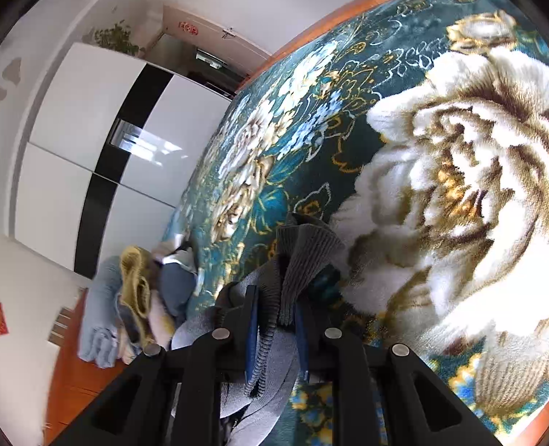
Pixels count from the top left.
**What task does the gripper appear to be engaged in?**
Handling or folding a garment

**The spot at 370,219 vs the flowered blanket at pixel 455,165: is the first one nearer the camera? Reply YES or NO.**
NO

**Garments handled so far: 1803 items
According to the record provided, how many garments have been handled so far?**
1803 items

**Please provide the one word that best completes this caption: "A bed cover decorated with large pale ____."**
Flowers

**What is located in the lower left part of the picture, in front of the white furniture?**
It is a pile of folded fabric items in several colours.

